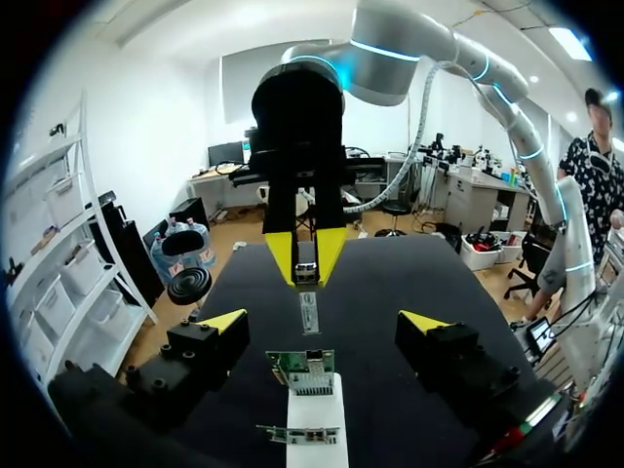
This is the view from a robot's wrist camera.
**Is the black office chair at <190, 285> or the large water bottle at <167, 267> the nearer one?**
the black office chair

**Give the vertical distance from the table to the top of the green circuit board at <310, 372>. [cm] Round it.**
15 cm

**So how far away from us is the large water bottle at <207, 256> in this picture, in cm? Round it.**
176 cm

